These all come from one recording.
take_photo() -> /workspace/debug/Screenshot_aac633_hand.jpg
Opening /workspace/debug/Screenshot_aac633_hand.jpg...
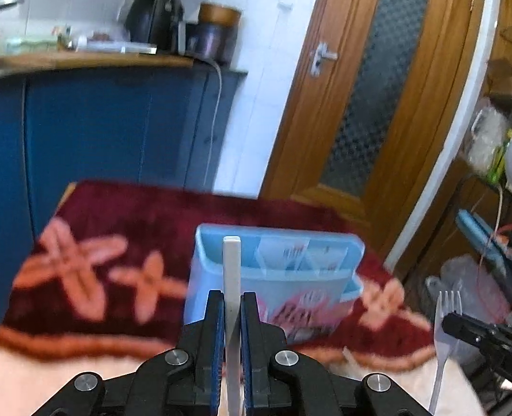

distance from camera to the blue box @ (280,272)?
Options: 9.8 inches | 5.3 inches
9.8 inches
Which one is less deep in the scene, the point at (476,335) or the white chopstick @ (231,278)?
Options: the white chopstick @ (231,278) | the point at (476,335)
the white chopstick @ (231,278)
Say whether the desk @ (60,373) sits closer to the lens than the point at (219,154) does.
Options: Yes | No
Yes
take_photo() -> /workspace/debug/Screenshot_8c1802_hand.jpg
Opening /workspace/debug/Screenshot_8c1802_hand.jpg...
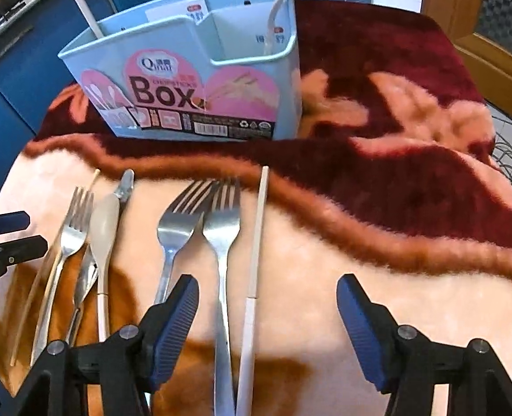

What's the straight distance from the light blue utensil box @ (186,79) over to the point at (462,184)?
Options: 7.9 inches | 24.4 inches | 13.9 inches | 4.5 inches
7.9 inches
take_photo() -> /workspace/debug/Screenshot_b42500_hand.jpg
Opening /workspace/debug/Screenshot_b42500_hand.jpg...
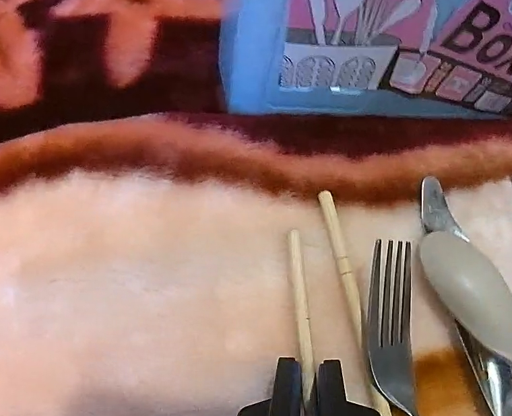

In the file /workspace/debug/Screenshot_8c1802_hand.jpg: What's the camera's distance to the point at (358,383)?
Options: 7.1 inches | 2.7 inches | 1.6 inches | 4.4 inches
4.4 inches
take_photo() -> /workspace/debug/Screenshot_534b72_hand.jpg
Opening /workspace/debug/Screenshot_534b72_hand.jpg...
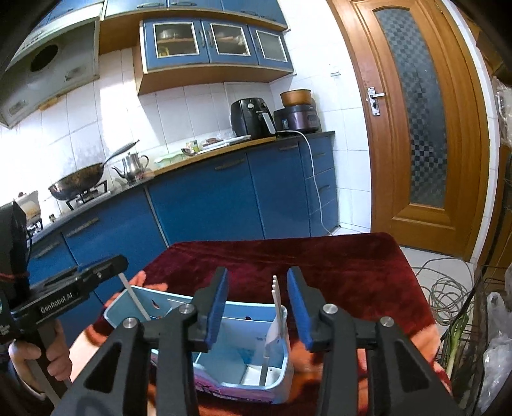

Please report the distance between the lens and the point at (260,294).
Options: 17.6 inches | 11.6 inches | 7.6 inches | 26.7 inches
11.6 inches
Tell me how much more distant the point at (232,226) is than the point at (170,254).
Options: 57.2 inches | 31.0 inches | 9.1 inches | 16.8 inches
16.8 inches
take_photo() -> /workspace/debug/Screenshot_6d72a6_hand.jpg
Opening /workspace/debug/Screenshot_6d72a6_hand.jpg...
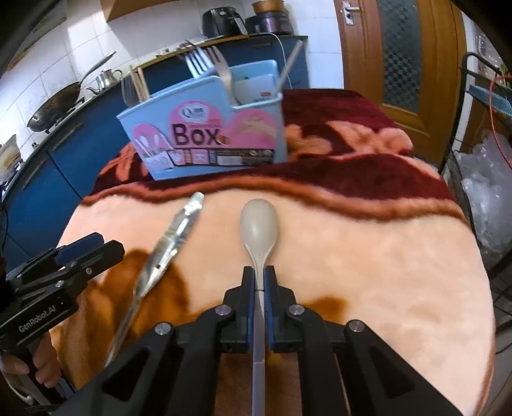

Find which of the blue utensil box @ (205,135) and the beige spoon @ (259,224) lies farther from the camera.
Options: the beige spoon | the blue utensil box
the blue utensil box
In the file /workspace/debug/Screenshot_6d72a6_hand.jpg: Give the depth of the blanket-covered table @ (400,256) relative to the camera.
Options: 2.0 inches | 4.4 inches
4.4 inches
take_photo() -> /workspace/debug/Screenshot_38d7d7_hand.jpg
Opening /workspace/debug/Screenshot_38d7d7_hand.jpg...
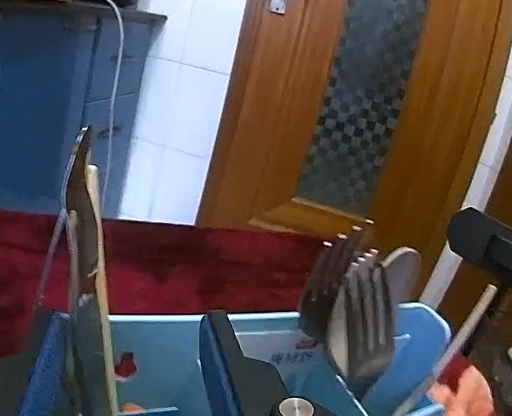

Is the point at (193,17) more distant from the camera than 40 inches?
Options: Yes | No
Yes
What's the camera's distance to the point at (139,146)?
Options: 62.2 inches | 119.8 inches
62.2 inches
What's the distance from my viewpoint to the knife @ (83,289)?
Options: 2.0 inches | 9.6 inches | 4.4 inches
4.4 inches
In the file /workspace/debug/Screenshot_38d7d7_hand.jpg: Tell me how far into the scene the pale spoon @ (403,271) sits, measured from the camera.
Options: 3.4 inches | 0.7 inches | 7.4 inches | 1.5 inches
7.4 inches
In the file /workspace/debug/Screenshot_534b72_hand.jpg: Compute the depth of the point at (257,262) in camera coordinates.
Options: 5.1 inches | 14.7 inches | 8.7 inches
14.7 inches
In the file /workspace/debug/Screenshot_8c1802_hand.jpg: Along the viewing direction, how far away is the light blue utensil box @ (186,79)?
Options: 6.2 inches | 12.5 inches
6.2 inches
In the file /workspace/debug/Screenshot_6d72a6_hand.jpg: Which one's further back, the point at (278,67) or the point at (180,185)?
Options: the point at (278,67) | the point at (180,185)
the point at (278,67)
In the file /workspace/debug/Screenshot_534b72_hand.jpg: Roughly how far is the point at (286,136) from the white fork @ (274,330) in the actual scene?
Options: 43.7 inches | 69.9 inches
43.7 inches
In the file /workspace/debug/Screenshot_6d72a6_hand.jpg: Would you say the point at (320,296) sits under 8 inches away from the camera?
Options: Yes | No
Yes
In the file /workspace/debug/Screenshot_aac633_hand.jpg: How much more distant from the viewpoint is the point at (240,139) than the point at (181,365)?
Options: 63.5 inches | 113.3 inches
63.5 inches
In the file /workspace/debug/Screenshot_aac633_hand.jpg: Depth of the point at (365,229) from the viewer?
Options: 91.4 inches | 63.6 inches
63.6 inches
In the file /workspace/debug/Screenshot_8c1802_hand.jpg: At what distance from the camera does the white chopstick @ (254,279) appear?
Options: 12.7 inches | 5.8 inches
5.8 inches
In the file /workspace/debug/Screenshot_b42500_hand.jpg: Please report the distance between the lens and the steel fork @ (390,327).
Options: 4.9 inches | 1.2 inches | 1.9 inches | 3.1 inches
4.9 inches
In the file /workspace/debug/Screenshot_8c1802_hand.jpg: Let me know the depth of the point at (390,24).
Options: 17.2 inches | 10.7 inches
10.7 inches
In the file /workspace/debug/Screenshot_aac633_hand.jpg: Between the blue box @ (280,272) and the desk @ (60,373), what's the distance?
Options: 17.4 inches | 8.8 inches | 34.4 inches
8.8 inches
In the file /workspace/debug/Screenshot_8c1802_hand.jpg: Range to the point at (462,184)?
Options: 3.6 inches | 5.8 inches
5.8 inches
